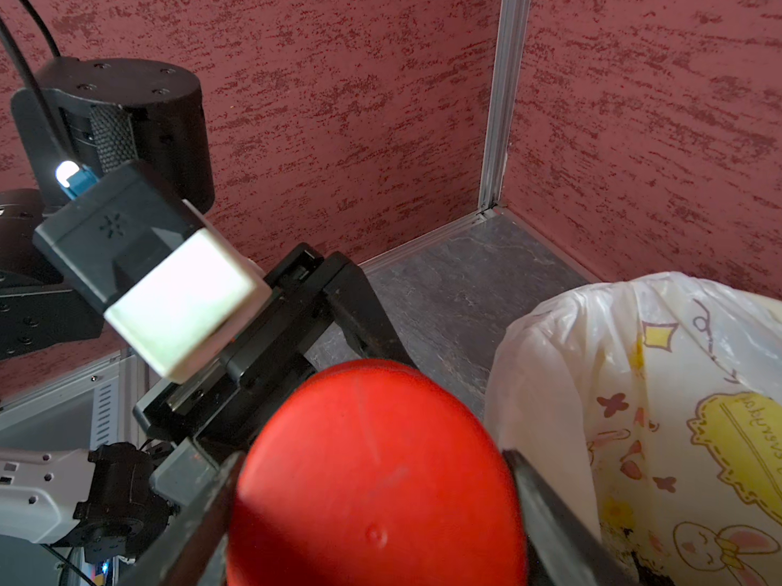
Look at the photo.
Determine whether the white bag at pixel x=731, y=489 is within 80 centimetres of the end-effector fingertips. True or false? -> true
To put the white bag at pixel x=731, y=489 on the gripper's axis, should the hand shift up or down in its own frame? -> down
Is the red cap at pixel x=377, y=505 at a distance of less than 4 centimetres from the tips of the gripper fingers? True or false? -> true
